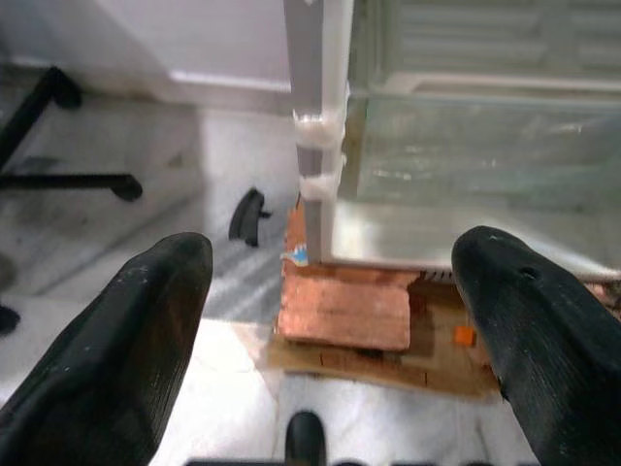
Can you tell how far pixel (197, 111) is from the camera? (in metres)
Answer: About 0.886m
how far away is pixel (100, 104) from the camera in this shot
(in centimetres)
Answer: About 90.1cm
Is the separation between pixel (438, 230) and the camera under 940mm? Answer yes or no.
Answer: Yes
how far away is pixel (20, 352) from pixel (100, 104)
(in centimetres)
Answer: About 54.7cm
